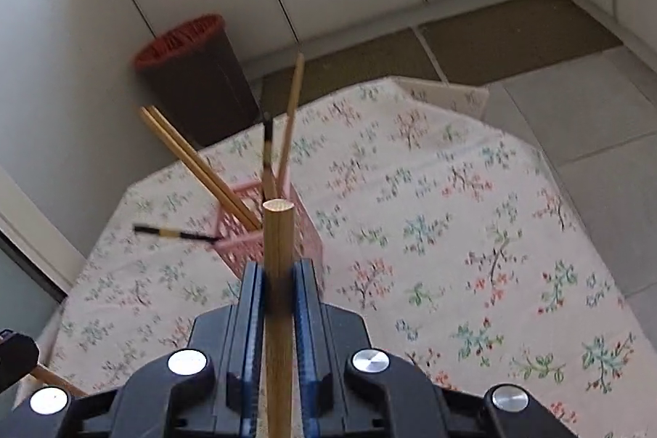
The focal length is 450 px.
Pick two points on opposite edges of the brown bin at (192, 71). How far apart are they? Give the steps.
Physical size: about 23.9 cm
Opposite edges: (157, 102), (239, 64)
Size in pixels = sqrt((239 - 157)^2 + (102 - 64)^2) = 90 px
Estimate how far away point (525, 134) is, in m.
0.797
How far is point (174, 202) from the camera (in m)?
0.627
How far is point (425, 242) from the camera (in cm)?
41.0
